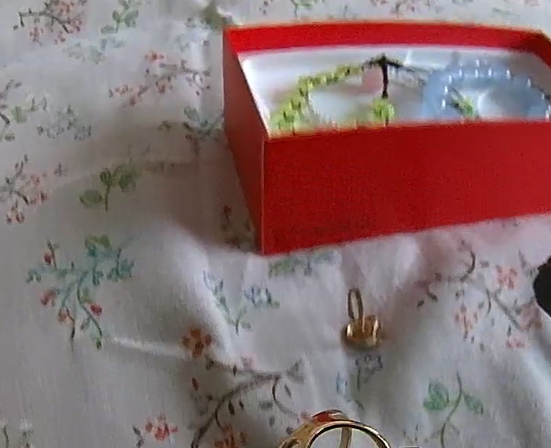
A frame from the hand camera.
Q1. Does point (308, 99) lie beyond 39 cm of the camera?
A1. No.

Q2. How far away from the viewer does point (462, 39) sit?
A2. 26.2 cm.

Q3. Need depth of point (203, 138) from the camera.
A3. 26.0 cm.

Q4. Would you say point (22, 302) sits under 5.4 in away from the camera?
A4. No.

